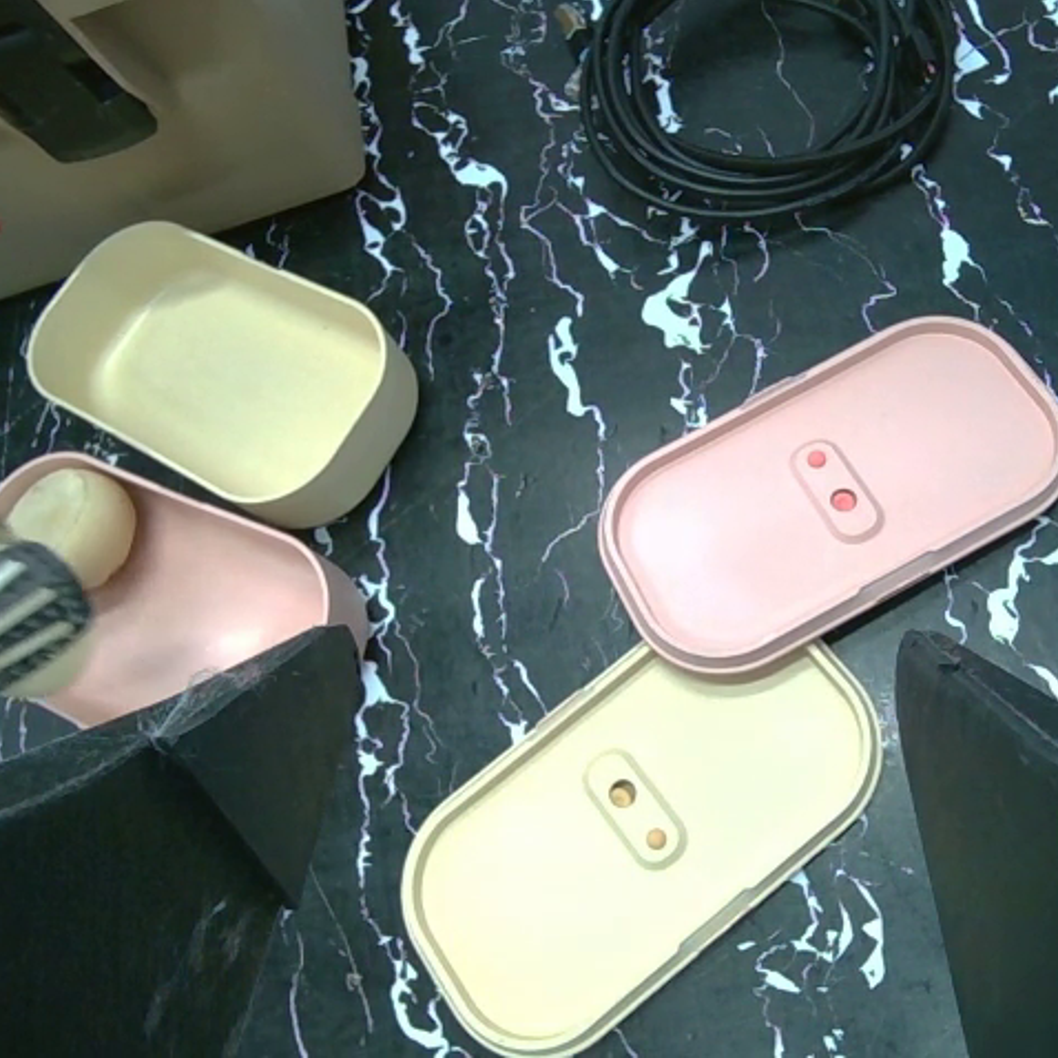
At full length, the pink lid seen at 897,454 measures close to 188 mm.
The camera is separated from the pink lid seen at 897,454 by 385 mm.
